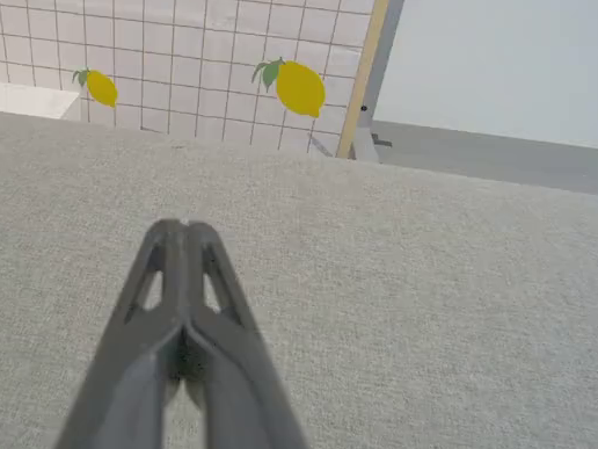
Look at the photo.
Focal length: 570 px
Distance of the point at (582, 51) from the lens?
approximately 107.8 cm
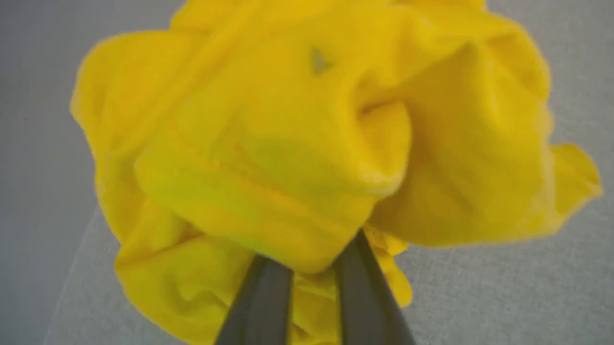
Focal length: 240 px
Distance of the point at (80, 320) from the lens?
approximately 15.4 cm
